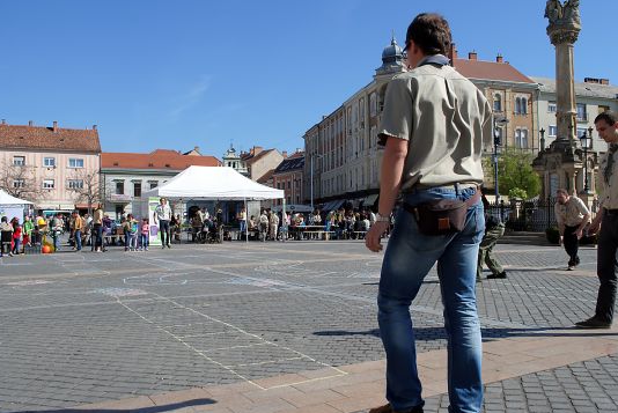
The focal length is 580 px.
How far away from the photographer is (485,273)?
449 inches

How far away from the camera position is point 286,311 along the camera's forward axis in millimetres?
7129

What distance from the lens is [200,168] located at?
28045 mm

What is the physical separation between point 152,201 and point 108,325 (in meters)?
20.3

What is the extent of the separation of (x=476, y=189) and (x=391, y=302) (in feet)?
2.41

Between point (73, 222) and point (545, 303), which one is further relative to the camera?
point (73, 222)

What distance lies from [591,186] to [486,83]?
37927mm

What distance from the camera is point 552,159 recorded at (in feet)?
94.0

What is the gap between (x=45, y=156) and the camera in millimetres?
80582

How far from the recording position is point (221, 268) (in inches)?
539

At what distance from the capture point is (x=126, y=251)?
23630 mm

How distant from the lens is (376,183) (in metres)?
69.2

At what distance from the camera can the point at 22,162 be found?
79.3m

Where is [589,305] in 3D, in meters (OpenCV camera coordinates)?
(3.51, 1.25, 7.18)

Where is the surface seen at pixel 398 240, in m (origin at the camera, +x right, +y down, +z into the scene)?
(0.45, 0.17, 2.91)

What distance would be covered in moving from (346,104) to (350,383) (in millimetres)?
77264

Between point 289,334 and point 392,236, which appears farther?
point 289,334

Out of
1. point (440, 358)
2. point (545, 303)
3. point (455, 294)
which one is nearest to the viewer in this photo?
point (455, 294)

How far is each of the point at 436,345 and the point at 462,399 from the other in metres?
2.25

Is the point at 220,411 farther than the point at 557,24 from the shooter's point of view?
No

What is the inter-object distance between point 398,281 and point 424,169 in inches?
23.0

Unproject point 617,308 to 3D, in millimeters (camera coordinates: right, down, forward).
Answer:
(3698, 1221, 6877)

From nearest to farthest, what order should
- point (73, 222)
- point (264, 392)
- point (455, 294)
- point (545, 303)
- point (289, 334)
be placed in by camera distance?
point (455, 294) → point (264, 392) → point (289, 334) → point (545, 303) → point (73, 222)
